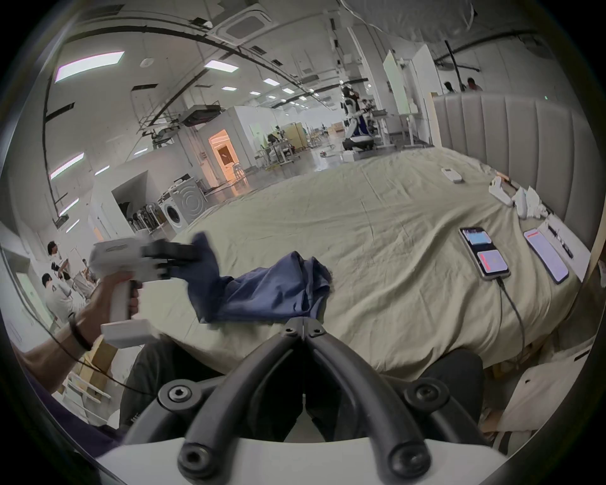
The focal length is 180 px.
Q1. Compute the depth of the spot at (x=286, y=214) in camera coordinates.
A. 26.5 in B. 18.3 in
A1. A

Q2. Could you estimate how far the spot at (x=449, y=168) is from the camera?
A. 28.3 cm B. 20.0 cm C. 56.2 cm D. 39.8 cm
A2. C

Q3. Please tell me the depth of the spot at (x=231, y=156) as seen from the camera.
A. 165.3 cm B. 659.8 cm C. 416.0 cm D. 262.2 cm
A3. B

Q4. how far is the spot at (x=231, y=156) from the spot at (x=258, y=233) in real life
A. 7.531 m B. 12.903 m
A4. A

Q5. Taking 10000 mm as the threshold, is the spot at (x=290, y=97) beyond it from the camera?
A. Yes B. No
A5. B

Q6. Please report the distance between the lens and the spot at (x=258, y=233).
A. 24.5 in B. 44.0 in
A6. A

